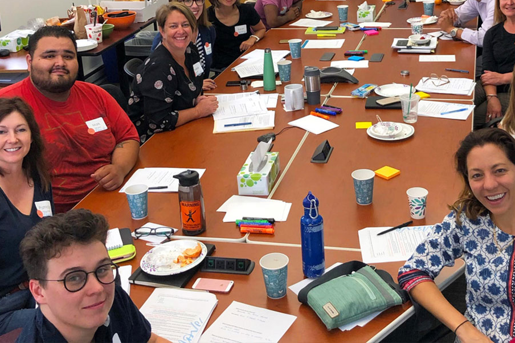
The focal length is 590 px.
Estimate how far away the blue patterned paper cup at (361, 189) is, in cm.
213.9
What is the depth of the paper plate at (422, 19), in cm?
477.3
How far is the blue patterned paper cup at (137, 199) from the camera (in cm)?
211.9
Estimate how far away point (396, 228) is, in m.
2.006
